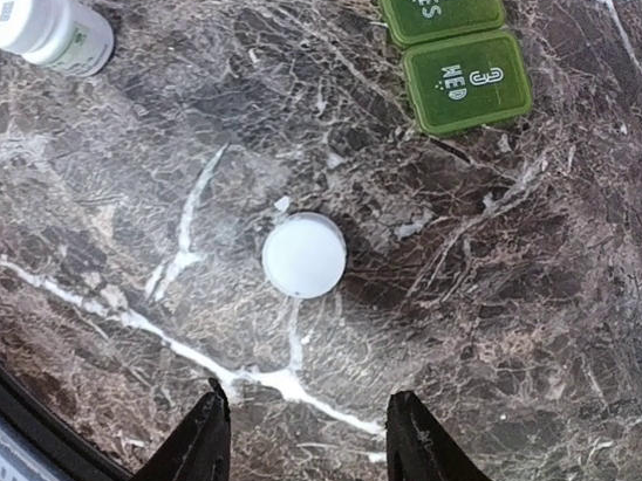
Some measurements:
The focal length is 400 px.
1. If you crop this photo from the top edge downward, is the white bottle cap @ (306,248) the last of the two to be cut away, compared with the white pill bottle @ (40,25)?
1: yes
2: no
1: yes
2. Reading the image from right to left, which do you come to first, the white bottle cap @ (306,248) or the white pill bottle @ (40,25)?
1: the white pill bottle
2: the white bottle cap
2: the white bottle cap
3. Would moving the white bottle cap @ (306,248) rightward in the camera view bring it horizontally closer to the white pill bottle @ (40,25)?
1: no
2: yes
1: no
4. Suppose the image is a map with north at the bottom. Is the white pill bottle @ (40,25) north of the white bottle cap @ (306,248)?
1: yes
2: no
2: no
